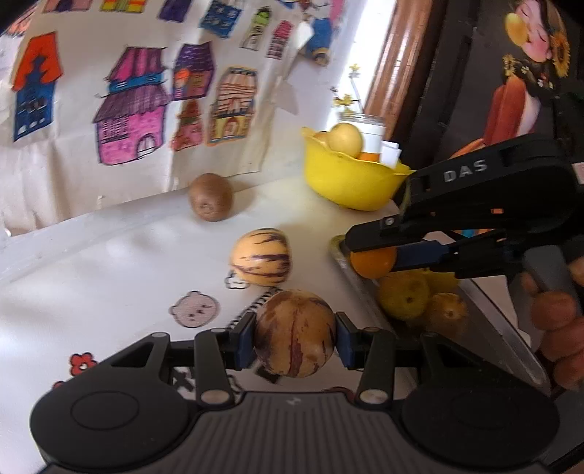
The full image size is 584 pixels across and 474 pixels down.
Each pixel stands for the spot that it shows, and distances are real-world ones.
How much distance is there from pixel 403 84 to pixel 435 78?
25.7cm

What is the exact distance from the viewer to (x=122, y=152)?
0.20 metres

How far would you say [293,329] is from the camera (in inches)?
4.83

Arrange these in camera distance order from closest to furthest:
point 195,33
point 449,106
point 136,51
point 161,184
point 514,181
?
point 514,181, point 136,51, point 195,33, point 161,184, point 449,106

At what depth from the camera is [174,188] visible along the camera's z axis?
0.27 meters

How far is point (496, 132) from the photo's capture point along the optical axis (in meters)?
0.63

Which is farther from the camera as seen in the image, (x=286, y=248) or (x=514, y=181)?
(x=286, y=248)

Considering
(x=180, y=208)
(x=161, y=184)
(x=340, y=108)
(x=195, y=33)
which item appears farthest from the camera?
(x=340, y=108)

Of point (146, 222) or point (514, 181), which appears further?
point (146, 222)

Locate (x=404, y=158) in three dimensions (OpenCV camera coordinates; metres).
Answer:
(0.320, -0.276, 0.704)

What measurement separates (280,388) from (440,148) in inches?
31.25

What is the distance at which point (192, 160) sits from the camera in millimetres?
281

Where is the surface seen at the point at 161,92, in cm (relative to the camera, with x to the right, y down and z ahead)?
(-12.4, -15.1, 19.9)

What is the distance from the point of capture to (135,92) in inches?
6.92

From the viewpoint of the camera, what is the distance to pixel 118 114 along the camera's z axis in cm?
17.5

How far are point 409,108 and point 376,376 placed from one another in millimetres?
758

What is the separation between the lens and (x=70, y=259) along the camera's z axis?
0.18 metres

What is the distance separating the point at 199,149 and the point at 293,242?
156 millimetres

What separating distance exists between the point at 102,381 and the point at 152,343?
2.8cm

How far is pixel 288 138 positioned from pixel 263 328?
1.308ft

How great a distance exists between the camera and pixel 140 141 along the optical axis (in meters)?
0.21

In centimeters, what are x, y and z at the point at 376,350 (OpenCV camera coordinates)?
(2.7, 3.2, 8.4)

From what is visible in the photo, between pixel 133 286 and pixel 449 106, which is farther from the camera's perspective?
pixel 449 106
